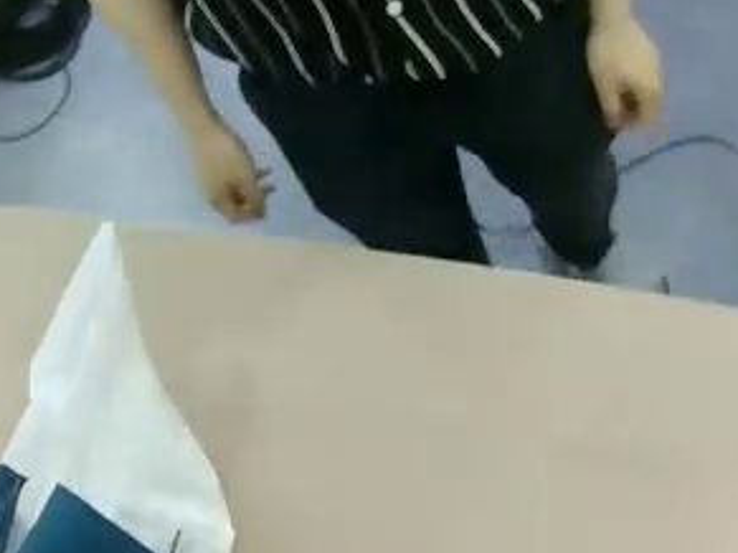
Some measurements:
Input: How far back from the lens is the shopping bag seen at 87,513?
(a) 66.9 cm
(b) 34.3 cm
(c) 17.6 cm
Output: (b)
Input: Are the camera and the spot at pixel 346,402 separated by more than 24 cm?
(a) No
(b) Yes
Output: (b)
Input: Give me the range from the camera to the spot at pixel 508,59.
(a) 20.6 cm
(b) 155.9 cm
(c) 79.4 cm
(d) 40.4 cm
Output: (c)
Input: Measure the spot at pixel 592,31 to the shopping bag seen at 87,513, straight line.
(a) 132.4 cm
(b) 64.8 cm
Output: (b)
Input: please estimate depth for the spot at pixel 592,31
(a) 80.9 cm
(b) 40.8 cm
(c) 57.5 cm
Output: (a)
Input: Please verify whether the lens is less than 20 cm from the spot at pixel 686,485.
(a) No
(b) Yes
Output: (a)
